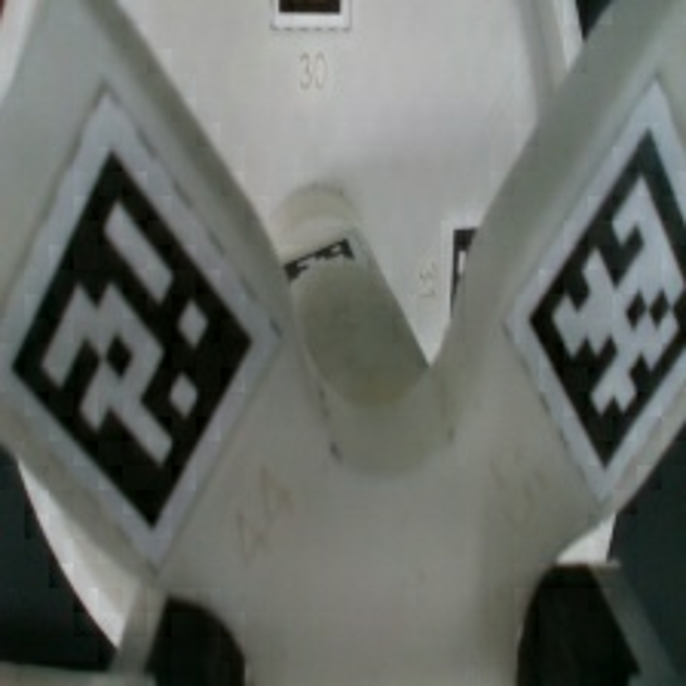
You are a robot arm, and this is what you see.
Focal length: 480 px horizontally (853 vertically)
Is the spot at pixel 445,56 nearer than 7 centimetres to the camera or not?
Nope
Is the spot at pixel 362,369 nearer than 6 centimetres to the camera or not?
Nope
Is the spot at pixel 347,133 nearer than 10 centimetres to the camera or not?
Nope
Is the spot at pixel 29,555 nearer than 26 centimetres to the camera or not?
Yep
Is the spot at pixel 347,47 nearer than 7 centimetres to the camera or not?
Nope
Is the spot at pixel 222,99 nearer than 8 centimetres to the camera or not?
Nope
